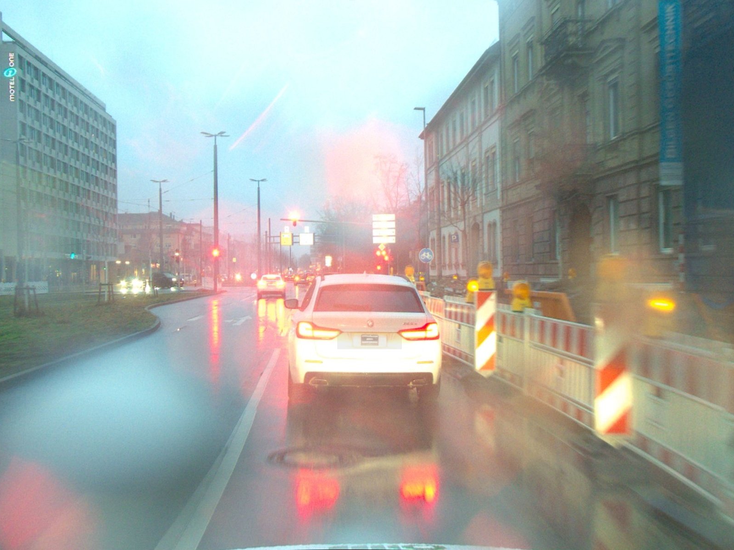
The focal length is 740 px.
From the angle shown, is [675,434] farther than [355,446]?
No

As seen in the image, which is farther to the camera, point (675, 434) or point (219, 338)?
point (219, 338)

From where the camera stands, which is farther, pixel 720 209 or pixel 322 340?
pixel 720 209

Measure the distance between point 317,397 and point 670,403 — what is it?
354cm

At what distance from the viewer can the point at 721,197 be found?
15.1m

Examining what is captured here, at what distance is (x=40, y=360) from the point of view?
39.7 feet

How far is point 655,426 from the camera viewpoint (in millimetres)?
5841

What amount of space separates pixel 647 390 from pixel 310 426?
3302 mm

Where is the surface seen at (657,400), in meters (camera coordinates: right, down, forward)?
(2.24, 0.92, 5.78)

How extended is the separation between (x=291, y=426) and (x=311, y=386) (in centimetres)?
45

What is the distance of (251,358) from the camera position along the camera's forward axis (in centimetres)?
757

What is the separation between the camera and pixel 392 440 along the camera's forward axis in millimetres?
7610

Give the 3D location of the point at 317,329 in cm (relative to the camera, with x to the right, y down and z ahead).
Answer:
(-52, 55, 776)

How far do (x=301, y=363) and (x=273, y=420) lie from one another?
625 mm

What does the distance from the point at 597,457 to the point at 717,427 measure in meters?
1.33

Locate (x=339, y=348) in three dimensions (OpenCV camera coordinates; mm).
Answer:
(-292, 735, 7747)

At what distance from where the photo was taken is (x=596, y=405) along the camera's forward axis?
6002 millimetres

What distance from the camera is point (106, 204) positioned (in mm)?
36519

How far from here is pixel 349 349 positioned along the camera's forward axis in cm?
778

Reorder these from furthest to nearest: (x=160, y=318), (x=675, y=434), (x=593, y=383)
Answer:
(x=160, y=318) > (x=593, y=383) > (x=675, y=434)

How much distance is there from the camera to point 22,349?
13631 mm

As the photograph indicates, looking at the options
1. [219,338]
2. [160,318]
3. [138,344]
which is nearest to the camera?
[219,338]

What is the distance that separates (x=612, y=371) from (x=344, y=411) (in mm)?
2872
